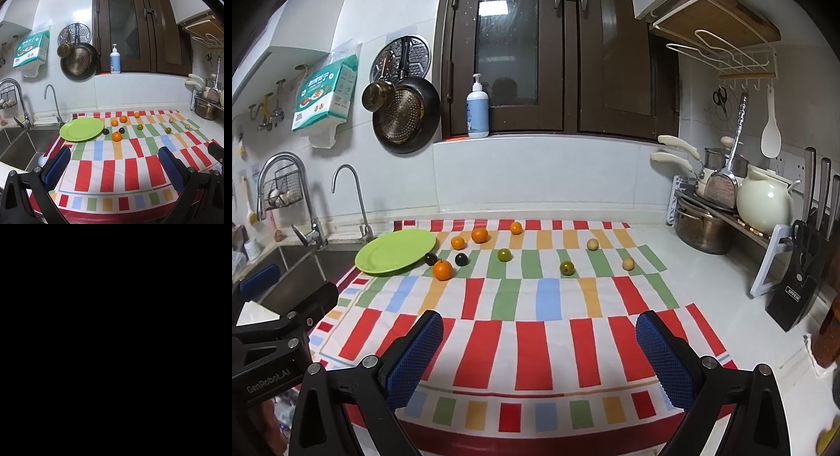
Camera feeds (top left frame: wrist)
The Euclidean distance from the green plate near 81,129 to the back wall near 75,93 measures twenty-four centimetres.
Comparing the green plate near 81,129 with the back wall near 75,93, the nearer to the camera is the green plate.
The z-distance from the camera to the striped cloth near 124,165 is twenty-nine centimetres.
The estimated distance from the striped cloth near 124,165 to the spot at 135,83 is forty-eight centimetres.
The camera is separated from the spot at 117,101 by sixty-six centimetres.
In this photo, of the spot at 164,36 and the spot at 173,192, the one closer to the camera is the spot at 173,192.
